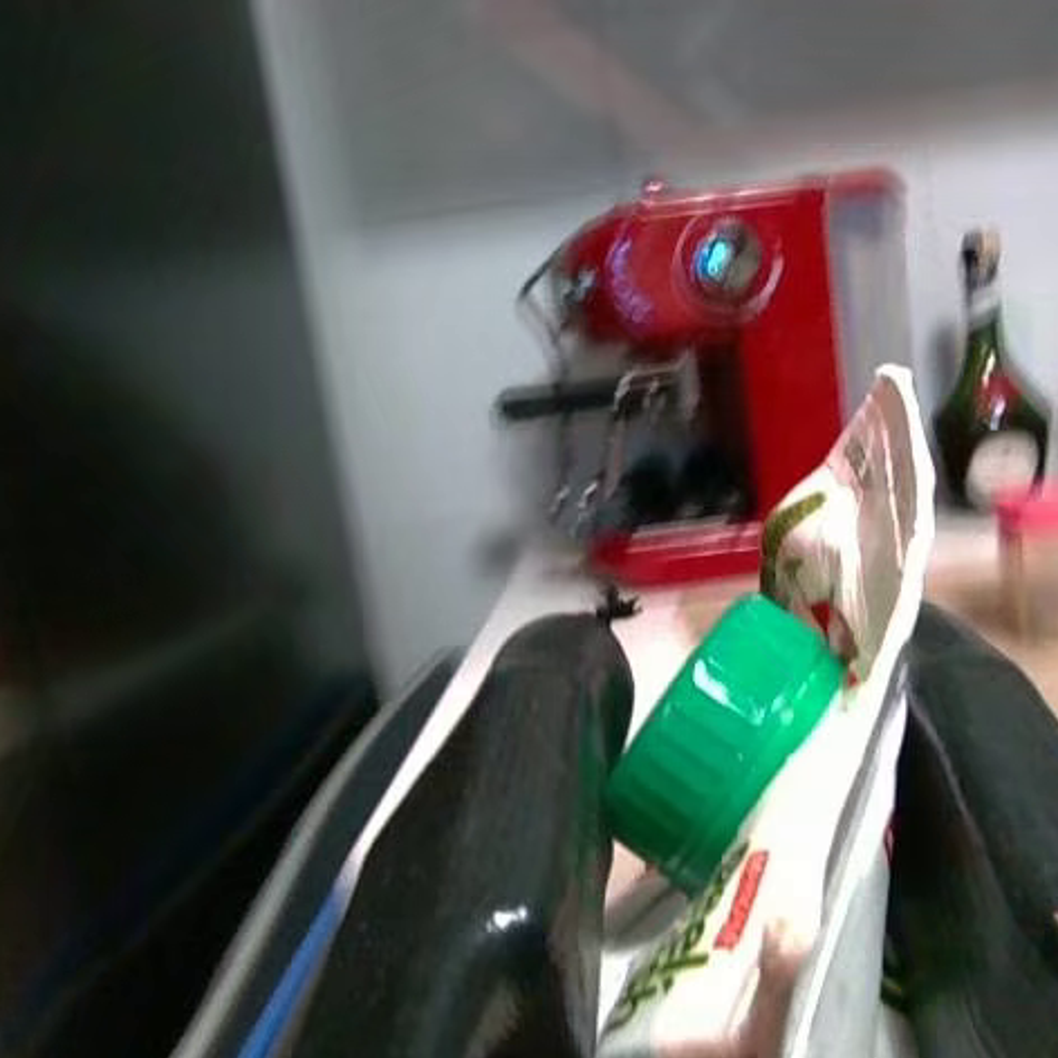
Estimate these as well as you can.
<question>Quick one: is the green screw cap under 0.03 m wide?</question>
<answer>yes</answer>
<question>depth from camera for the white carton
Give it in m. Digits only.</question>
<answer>0.067</answer>
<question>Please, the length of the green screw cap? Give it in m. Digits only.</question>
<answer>0.025</answer>
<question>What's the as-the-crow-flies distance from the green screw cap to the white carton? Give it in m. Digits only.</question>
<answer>0.016</answer>
